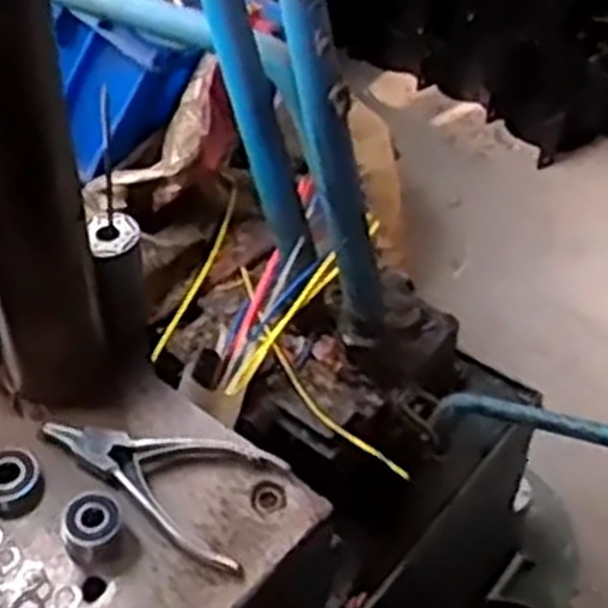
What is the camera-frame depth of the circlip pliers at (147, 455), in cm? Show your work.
Edge pixels: (40, 432), (289, 476)
Real span across the view ≈ 13.9 cm
Span in pixels = sqrt((289 - 40)^2 + (476 - 432)^2) = 253 px
Focal length ≈ 1040 px
Distance from the camera = focal length * real span / span in pixels = 1040 * 13.9 / 253 = 57.1 cm
